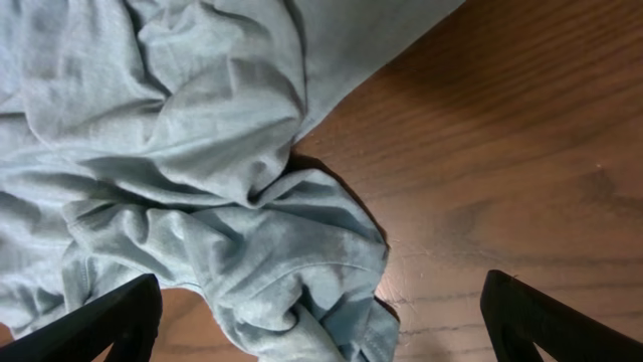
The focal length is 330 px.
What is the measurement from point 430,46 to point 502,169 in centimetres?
7.7

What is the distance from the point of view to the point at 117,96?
222mm

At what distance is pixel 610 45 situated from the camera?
156mm

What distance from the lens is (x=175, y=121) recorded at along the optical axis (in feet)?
0.677

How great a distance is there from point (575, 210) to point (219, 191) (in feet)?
0.668

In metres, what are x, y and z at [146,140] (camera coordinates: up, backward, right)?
(0.026, -0.218, -0.116)

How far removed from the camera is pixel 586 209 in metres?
0.170

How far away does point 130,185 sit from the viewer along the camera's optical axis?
230 millimetres

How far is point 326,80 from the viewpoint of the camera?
0.191 metres

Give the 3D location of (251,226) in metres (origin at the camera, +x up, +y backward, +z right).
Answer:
(-0.031, -0.213, -0.044)

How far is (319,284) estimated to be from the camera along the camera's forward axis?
0.206 m

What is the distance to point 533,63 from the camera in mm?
165

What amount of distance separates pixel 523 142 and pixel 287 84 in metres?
0.134

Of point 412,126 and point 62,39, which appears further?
point 62,39

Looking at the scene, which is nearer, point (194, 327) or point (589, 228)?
point (589, 228)

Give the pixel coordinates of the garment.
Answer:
[181, 131]

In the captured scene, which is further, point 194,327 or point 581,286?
point 194,327

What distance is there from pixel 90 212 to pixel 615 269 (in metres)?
0.332
